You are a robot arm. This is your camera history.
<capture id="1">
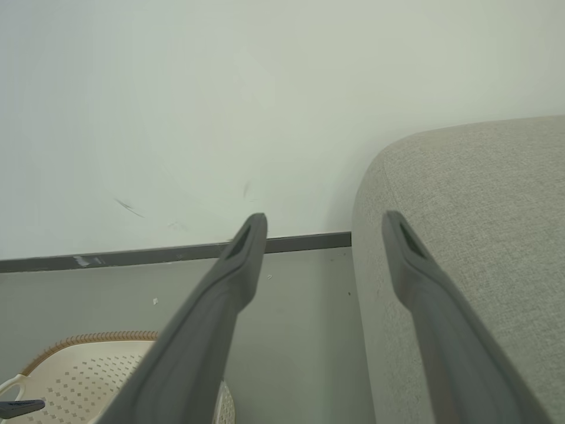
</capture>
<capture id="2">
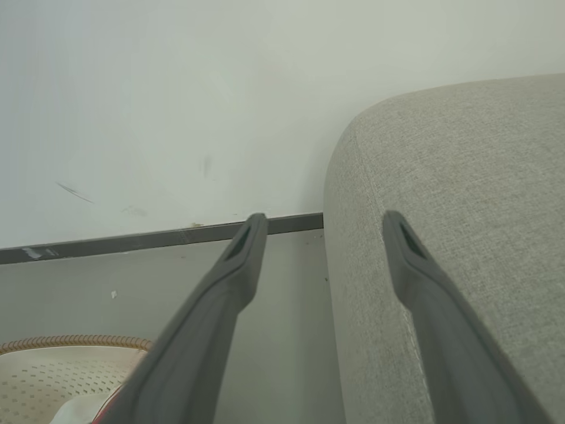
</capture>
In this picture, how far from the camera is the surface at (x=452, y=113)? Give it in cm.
23.0
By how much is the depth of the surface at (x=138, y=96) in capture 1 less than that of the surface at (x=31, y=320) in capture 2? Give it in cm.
11.0
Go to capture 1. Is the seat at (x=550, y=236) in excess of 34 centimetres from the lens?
No
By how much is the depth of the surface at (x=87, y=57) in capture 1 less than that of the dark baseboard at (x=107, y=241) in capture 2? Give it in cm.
22.0
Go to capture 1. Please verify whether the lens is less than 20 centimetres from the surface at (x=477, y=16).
No
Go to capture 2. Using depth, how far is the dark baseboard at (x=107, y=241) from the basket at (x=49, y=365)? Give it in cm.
30.5
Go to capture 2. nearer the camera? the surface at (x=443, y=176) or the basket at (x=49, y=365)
surface at (x=443, y=176)
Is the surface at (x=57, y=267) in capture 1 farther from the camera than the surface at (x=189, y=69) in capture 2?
Yes
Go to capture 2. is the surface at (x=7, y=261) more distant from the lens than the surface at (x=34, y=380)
Yes
